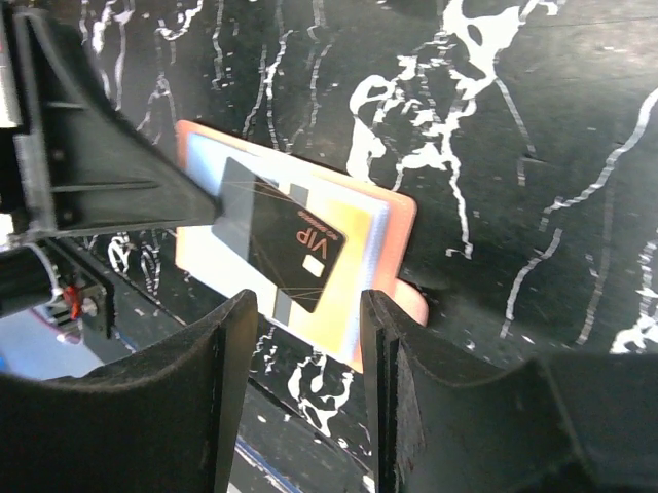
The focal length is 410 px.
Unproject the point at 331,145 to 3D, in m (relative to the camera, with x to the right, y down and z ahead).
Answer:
(0.001, -0.052, 0.200)

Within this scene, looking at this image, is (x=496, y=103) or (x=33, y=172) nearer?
(x=496, y=103)

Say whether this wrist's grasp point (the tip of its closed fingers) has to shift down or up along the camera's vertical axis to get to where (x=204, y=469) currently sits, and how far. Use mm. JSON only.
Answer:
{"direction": "down", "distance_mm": 30}

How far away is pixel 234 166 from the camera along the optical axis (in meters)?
0.225

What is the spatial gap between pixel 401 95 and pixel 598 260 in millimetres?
102

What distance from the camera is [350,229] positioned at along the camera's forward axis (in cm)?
19.5

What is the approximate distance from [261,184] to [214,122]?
5.6 centimetres

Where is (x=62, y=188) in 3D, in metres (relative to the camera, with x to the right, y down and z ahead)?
(-0.126, -0.029, 0.188)

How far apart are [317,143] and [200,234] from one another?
104 mm

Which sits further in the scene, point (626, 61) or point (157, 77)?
point (157, 77)

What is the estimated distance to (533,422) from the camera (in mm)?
42

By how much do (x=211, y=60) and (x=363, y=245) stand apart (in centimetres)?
13.8

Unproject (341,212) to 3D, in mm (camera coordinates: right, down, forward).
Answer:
(6, -18, 194)

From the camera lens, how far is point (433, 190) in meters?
0.178

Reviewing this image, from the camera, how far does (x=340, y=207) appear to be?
194mm

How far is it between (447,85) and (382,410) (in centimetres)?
12.6

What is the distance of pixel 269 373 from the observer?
0.278 metres

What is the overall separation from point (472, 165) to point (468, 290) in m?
0.055

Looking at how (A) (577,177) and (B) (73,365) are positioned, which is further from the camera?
(B) (73,365)

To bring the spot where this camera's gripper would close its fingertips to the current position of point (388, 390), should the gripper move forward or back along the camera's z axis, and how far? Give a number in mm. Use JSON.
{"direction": "back", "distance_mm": 45}

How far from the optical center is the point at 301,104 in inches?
7.96

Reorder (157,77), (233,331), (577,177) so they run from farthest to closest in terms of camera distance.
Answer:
1. (157,77)
2. (577,177)
3. (233,331)

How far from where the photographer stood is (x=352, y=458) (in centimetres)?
25.8

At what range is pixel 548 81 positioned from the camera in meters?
0.143

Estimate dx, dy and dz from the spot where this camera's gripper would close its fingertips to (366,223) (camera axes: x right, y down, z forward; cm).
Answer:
(2.5, -2.9, 4.0)

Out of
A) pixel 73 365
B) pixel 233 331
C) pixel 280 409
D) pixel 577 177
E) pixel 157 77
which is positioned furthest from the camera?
pixel 73 365

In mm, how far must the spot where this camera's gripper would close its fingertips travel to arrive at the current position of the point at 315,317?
77
